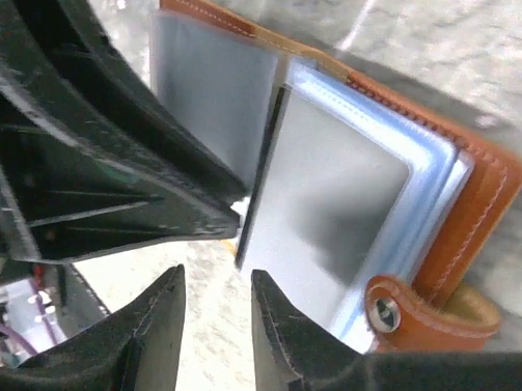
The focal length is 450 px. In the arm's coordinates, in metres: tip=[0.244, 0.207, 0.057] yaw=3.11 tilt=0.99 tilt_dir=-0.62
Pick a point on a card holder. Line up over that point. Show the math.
Card holder: pixel (486, 175)
Where the gripper would land: (293, 247)
Gap right in the picture ≈ 0.061 m
Gap up in the picture ≈ 0.042 m
Picture right, in the arm's axes = (cos(yaw), sin(yaw)) = (cos(3.11), sin(3.11)) = (-1.000, 0.032)
Picture up, in the arm's axes = (-sin(yaw), cos(yaw)) = (-0.032, -1.000)
Move = gap right × picture right + gap up × picture up = 0.061 × (-1.000, 0.032) + 0.042 × (-0.032, -1.000) = (-0.062, -0.040) m
Target = tip + move = (0.244, 0.207) + (-0.062, -0.040) = (0.182, 0.167) m
Distance to move = √((-0.062)² + (-0.040)²) = 0.074 m
Already lined up (within 0.02 m)? 0.074 ≥ 0.02, so no
